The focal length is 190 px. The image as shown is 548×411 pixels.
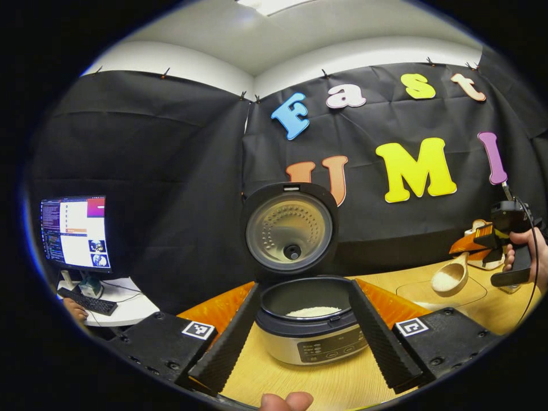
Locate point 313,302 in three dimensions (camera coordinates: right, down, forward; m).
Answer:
(0.082, 0.260, 0.365)

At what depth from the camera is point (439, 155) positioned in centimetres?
49.0

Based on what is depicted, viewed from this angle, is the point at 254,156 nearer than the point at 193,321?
No

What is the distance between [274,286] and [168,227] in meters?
0.658

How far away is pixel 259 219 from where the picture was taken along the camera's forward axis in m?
0.367

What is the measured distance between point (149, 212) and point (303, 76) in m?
1.458

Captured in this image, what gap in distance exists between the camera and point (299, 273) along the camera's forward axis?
1.298ft

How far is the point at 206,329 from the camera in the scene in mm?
66

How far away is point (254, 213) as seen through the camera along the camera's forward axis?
35.8cm

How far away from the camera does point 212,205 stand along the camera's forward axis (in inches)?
36.09

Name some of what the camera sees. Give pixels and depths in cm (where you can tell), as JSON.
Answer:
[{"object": "rice cooker", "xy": [307, 325], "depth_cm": 20.1}, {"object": "clear rice container", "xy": [430, 300]}]

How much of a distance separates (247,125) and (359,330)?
127.8 cm

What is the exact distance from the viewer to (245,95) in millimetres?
1113

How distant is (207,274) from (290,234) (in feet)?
2.159

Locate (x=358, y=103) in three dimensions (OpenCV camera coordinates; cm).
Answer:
(40.4, -61.1, 72.3)

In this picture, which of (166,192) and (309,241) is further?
(166,192)

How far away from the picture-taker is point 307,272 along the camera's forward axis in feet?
1.315

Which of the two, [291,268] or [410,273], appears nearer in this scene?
[291,268]
